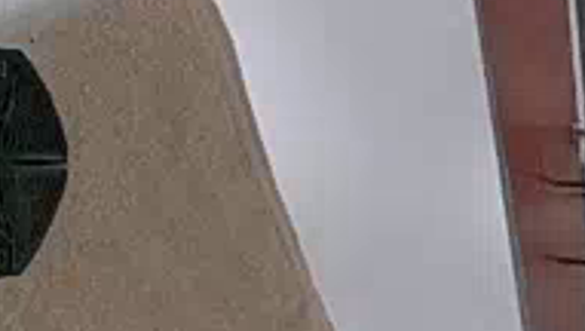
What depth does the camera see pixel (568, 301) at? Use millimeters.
3850 mm
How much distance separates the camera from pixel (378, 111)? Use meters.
0.422 m
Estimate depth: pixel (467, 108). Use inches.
20.3 in
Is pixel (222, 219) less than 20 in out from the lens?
Yes
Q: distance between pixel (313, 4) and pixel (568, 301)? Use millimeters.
3935 mm
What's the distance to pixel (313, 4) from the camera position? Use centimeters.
35.7 cm
